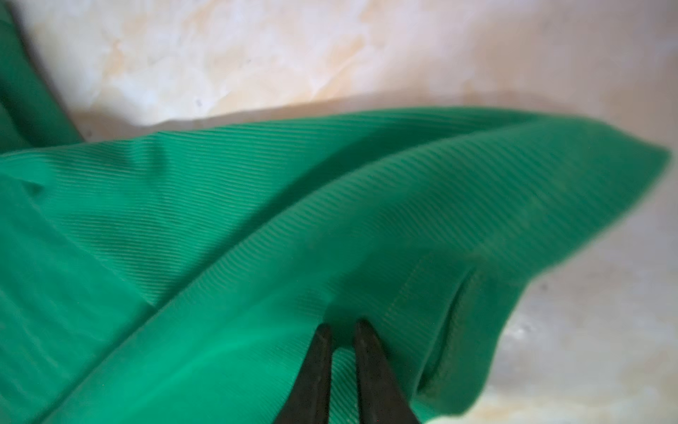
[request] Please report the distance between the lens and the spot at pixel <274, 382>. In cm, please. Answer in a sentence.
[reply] The camera is separated from the spot at pixel <274, 382> by 10.0 centimeters.
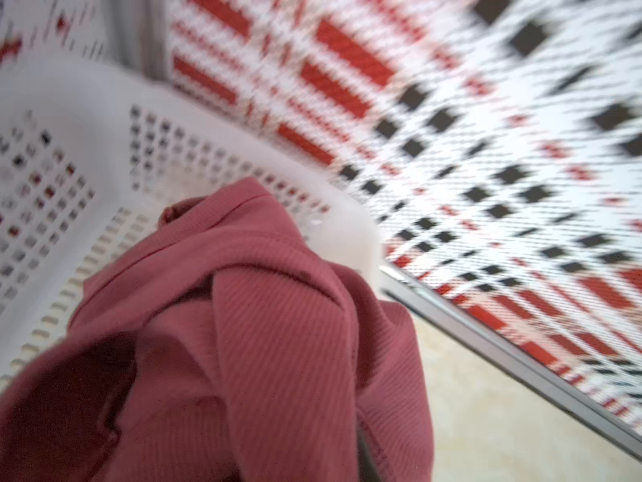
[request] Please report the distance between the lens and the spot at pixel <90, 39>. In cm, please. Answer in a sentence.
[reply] The camera is separated from the spot at pixel <90, 39> by 20.4 centimeters.
